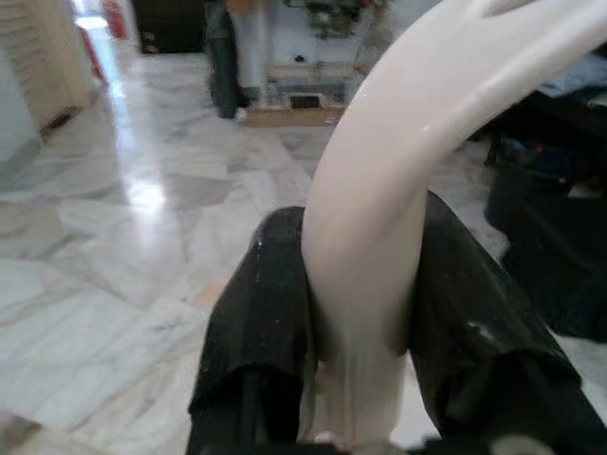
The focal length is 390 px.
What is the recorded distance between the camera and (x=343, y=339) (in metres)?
0.07

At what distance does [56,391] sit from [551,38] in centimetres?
111.8

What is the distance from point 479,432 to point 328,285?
6.1 cm

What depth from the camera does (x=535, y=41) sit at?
0.251 ft

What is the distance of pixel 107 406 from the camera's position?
87.1cm

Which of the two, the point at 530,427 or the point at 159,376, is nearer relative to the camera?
the point at 530,427

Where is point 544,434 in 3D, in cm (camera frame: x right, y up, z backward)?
(5.0, -4.4, -8.0)

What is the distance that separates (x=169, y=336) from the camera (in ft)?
3.35

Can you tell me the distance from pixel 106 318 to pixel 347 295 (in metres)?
1.17

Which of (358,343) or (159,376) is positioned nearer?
(358,343)

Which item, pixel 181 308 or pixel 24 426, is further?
pixel 181 308

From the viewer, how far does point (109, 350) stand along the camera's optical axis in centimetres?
98.1

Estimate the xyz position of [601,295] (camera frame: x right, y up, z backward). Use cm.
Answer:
(70.9, -17.1, -90.7)

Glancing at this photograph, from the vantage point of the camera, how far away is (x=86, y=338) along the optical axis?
3.301ft

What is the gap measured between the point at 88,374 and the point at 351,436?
41.10 inches

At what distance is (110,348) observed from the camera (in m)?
0.99

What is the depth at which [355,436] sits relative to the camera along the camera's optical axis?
0.285ft

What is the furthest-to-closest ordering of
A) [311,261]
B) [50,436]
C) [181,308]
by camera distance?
[181,308]
[50,436]
[311,261]

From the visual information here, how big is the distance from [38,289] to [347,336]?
4.468ft

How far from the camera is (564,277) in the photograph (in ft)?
3.23

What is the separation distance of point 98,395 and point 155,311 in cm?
25.6

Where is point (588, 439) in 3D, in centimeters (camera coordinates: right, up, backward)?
(6.2, -4.7, -8.3)

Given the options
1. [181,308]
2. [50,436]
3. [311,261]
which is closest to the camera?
[311,261]
